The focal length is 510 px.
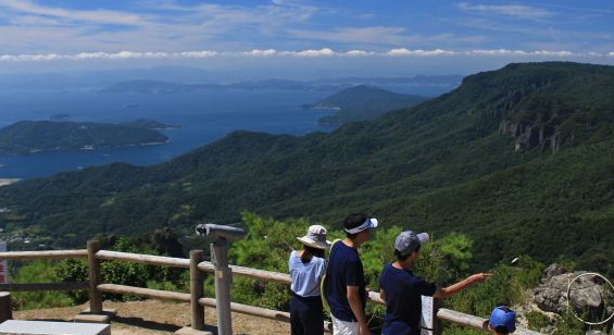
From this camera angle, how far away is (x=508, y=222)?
64.0 metres

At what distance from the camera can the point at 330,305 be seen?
4.06 metres

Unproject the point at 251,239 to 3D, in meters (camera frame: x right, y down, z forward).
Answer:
(-1.18, 1.55, 10.97)

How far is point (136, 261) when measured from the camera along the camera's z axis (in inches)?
250

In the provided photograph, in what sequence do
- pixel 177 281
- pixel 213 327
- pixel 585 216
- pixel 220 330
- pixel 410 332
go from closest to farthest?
pixel 410 332, pixel 220 330, pixel 213 327, pixel 177 281, pixel 585 216

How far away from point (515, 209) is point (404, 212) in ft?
49.7

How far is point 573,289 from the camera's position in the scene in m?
11.3

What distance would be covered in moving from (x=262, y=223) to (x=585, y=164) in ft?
264

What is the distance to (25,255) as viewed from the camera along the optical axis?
6.58 metres

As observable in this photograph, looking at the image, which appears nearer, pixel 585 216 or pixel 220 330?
pixel 220 330

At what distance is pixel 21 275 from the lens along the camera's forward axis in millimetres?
9644

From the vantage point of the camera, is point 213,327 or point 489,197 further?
point 489,197

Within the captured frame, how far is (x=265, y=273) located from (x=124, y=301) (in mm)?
3687

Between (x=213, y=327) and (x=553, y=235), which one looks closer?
(x=213, y=327)

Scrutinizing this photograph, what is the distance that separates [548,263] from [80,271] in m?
44.0

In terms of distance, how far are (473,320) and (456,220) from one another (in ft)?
219

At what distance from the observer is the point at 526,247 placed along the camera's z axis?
46465 millimetres

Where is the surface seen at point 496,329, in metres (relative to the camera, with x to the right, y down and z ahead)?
(1.33, 1.13, 3.57)

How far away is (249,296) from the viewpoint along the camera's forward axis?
27.6 feet

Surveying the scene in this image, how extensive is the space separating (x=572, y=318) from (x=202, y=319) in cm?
627

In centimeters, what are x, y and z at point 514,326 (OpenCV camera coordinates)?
(148, 113, 362)

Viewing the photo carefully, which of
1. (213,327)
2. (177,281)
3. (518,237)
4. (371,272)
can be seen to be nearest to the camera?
(213,327)

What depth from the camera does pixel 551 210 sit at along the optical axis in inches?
2704
